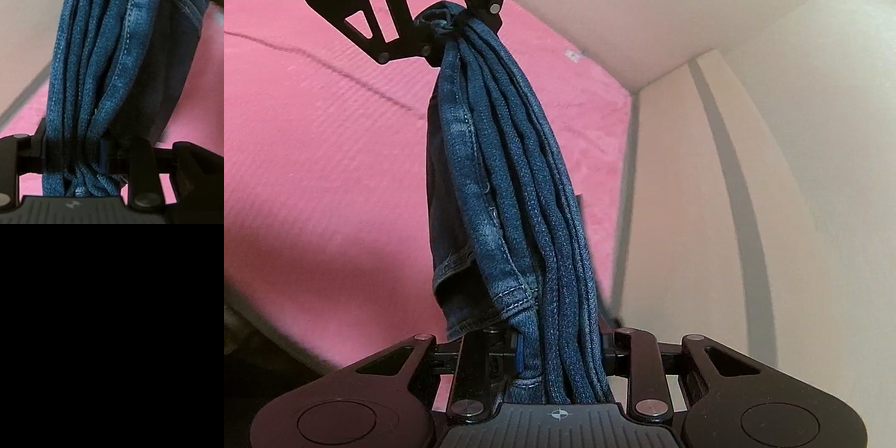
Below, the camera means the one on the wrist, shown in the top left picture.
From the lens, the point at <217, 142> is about 45.5 centimetres away.
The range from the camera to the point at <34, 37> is 59.1 centimetres.
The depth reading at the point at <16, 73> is 65.5 centimetres.
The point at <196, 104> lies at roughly 49.6 centimetres from the camera.
